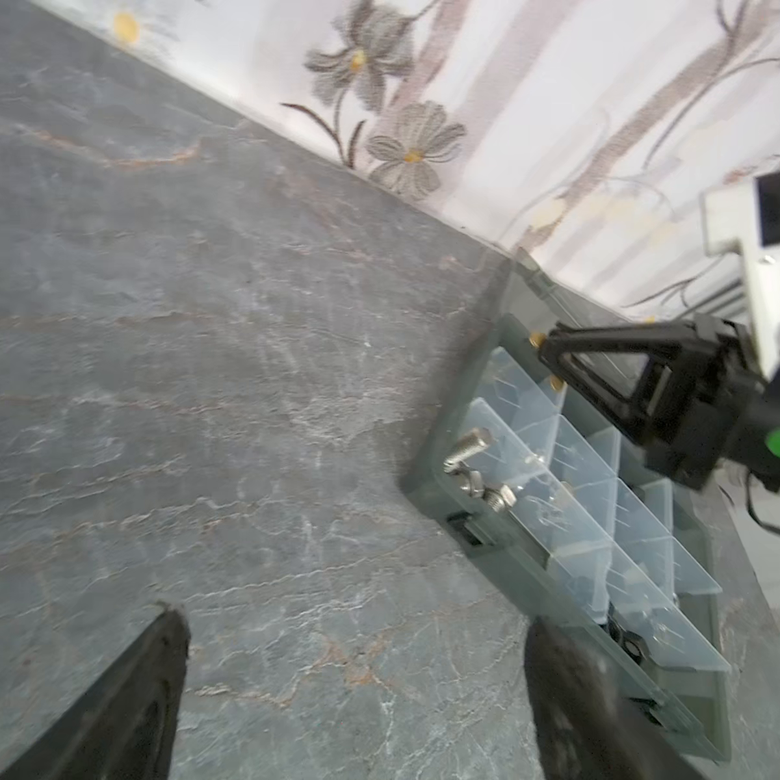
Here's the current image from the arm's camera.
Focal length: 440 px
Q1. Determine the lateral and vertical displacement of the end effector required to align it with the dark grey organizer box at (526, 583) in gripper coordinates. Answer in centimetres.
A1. right: 11.5 centimetres, then down: 15.4 centimetres

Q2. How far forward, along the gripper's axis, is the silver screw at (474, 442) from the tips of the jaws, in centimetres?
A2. about 18.5 centimetres

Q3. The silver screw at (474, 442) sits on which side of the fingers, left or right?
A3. right

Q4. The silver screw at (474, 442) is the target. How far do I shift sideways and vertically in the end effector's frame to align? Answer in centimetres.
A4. right: 8.2 centimetres, then down: 7.9 centimetres

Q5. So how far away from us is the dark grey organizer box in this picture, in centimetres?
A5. about 29.1 centimetres

